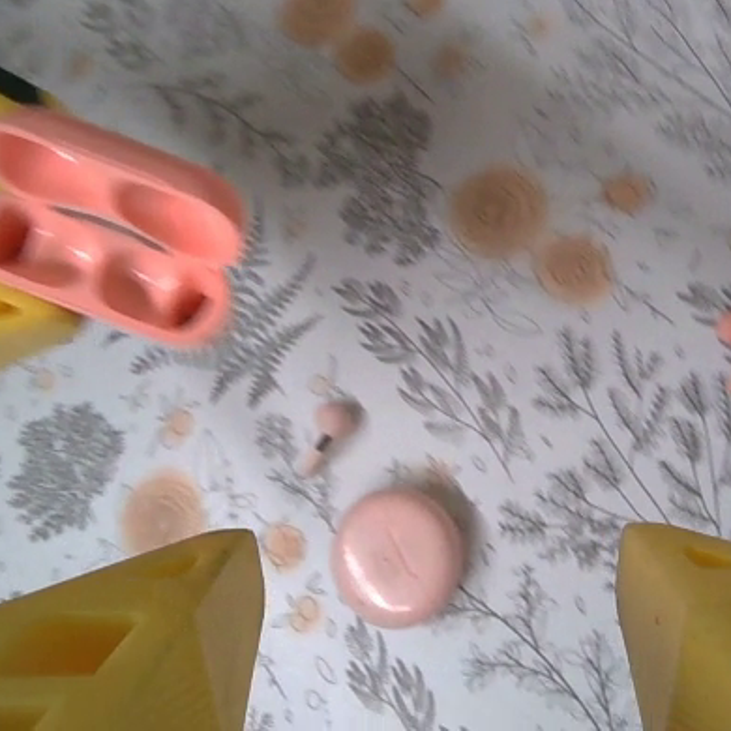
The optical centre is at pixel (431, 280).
How far is the pink disc from the closed-fingertip point along each camera axis (x right, y down, z forward)? Report x, y, z in centimetres, measured from the fingertips. Answer: (-1.3, 5.9, 16.9)
